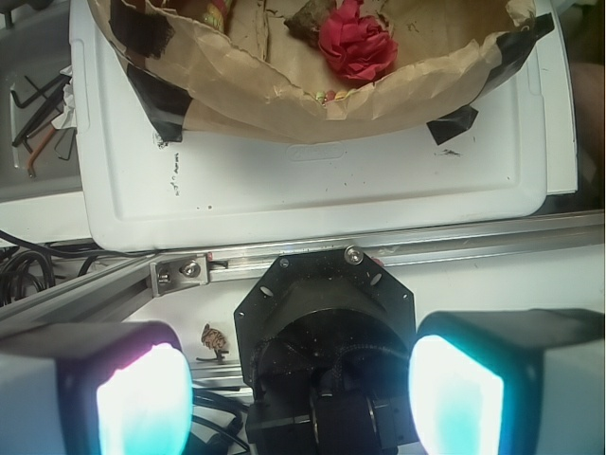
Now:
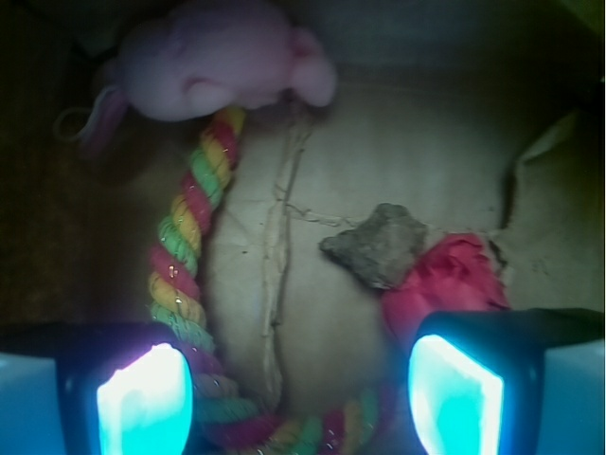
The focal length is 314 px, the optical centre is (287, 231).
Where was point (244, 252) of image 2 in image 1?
[246, 36]
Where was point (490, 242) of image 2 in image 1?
[378, 14]
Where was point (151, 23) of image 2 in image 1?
out of view
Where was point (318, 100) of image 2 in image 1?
out of view
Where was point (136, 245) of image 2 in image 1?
hidden
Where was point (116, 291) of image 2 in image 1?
hidden
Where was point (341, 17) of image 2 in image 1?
out of view
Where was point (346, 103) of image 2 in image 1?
out of view
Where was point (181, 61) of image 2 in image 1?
out of view
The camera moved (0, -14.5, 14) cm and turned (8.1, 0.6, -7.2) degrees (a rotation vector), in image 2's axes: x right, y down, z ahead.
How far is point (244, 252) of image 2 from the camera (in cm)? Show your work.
In image 1: (246, 36)
Lens distortion: too large to triangulate
Estimated depth ~ 15.0 cm
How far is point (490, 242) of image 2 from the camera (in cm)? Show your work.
In image 1: (378, 14)
Lens distortion: too large to triangulate
Estimated depth ~ 14.9 cm
